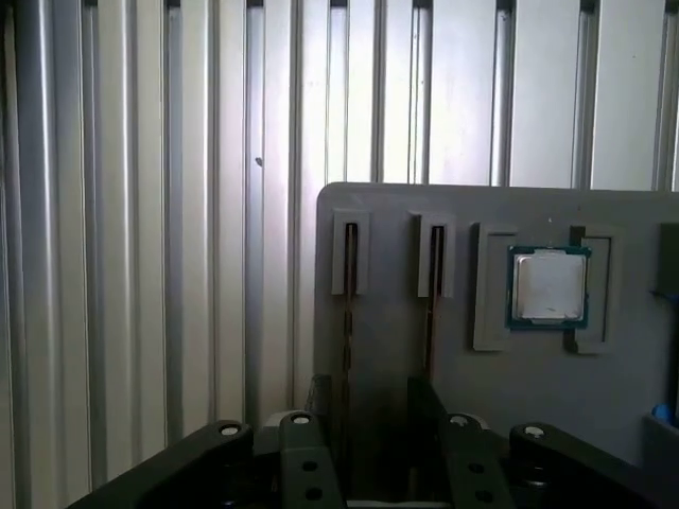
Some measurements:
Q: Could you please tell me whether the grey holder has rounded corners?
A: Yes, it does.
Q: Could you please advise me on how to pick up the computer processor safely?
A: Gently, by its edges.
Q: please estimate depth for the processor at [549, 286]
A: 18.6 cm
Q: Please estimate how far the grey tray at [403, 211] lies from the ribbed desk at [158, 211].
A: 11.9 cm
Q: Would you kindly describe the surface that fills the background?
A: It is a ribbed, silvery metallic surface with long parallel ridges.
